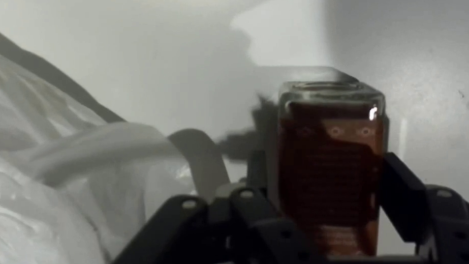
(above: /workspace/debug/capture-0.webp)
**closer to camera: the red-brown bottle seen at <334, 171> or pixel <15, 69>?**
the red-brown bottle seen at <334, 171>

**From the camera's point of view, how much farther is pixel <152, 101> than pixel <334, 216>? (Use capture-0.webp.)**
approx. 34mm

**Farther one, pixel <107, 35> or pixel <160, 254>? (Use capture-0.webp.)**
pixel <107, 35>

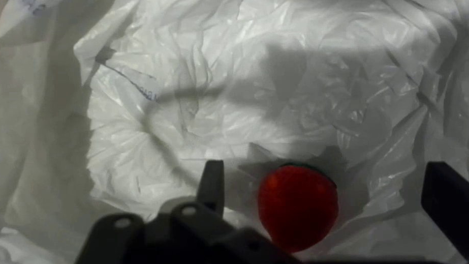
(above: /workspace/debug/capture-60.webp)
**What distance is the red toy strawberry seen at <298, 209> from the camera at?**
approx. 199mm

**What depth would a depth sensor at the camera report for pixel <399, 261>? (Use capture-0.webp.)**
approx. 94mm

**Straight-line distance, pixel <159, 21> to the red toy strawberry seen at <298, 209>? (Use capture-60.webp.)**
approx. 124mm

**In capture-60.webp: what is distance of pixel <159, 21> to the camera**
approx. 199mm

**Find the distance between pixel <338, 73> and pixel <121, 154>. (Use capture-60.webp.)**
approx. 134mm

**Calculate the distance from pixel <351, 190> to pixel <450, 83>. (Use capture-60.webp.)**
approx. 81mm

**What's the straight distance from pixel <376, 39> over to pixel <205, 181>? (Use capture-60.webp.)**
approx. 130mm

